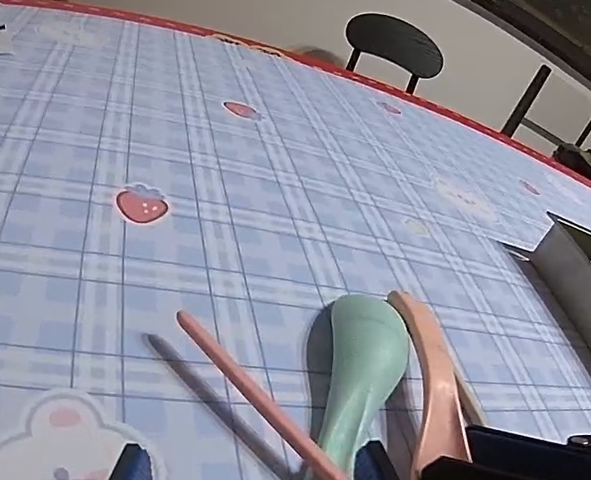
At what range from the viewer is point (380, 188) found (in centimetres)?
34.8

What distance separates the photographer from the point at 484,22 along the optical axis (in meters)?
1.360

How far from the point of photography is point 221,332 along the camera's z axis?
0.184 meters

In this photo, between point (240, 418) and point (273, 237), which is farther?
point (273, 237)

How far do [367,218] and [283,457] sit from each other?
0.589 feet

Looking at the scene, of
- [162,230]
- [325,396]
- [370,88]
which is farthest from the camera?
[370,88]

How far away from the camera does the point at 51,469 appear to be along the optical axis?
11.6 centimetres

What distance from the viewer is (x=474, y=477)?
0.137 m

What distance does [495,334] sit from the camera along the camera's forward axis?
0.864ft

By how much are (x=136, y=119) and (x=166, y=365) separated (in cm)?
18.4

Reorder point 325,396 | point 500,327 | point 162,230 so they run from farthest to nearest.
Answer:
point 500,327 → point 162,230 → point 325,396

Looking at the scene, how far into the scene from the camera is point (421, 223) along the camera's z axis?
1.083 ft

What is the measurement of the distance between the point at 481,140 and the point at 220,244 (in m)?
0.492

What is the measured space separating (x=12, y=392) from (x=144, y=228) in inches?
3.93

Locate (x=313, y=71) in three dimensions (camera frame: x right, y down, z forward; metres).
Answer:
(0.021, -0.181, 0.530)

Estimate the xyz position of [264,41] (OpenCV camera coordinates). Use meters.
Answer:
(-0.072, -0.519, 1.261)

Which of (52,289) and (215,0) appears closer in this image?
(52,289)

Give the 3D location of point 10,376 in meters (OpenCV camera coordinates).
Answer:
(-0.086, 0.039, 0.133)

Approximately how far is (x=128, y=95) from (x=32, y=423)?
24.7 centimetres

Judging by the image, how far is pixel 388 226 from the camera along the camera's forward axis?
306mm

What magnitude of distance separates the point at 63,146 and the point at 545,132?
1.764 m

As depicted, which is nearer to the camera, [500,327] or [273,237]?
[273,237]

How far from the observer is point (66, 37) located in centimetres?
37.6
